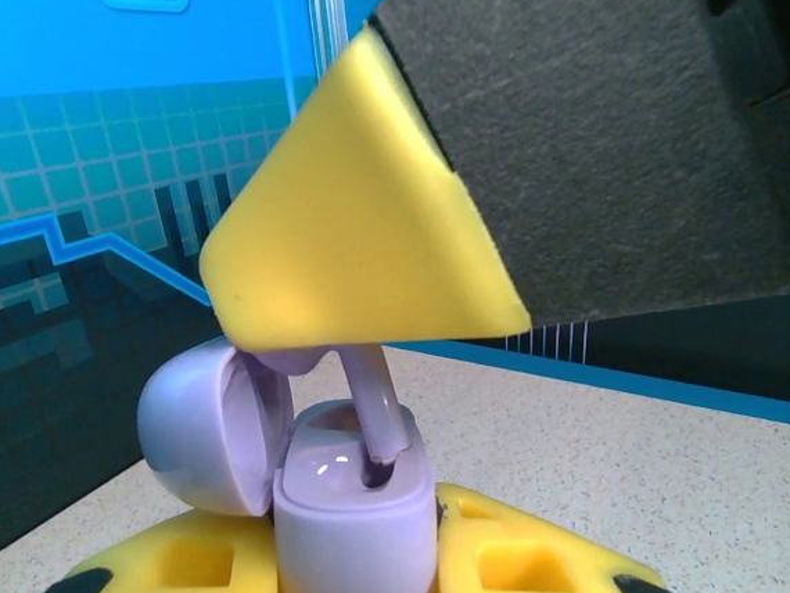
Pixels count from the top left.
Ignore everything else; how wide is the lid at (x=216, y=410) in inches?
0.9
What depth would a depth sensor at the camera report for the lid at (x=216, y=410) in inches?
2.7
